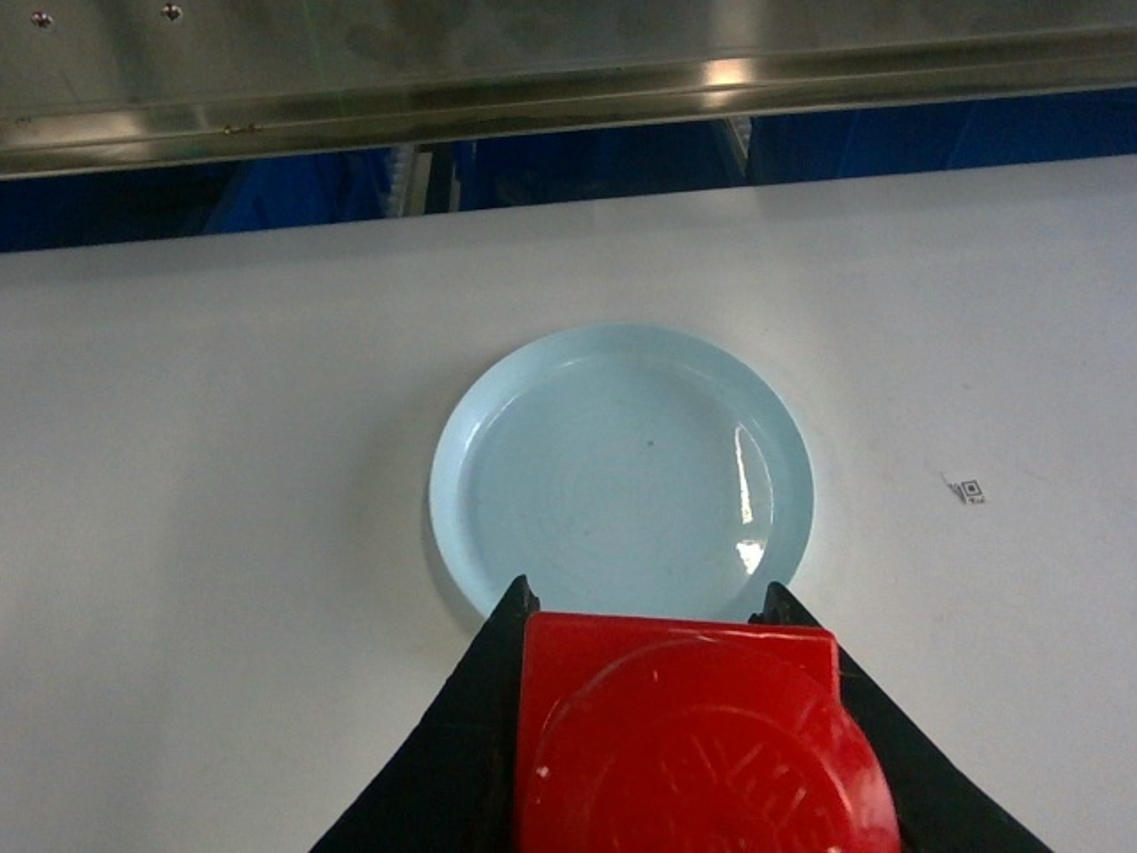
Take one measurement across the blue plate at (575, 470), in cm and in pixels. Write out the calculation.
Physical span ≈ 18.5 cm
Edge pixels: (432, 469), (811, 474)
Apparent span = √((811 − 432)² + (474 − 469)²) = 379 px
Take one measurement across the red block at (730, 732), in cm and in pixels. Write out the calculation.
Physical span ≈ 3.1 cm
Edge pixels: (517, 732), (864, 732)
Apparent span = 864 − 517 = 347 px
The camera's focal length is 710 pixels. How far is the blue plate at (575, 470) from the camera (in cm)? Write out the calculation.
Distance = focal length × physical span ÷ apparent span = 710 × 18.5 ÷ 379 = 34.7 cm
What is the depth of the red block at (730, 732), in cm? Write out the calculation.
Distance = focal length × physical span ÷ apparent span = 710 × 3.1 ÷ 347 = 6.3 cm
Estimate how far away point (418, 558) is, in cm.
34.2
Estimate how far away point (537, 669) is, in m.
0.070
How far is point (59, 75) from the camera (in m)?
0.329
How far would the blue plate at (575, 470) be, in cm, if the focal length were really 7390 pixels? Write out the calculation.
Distance = focal length × physical span ÷ apparent span = 7390 × 18.5 ÷ 379 = 360.7 cm
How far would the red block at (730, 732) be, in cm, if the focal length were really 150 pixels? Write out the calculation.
Distance = focal length × physical span ÷ apparent span = 150 × 3.1 ÷ 347 = 1.3 cm
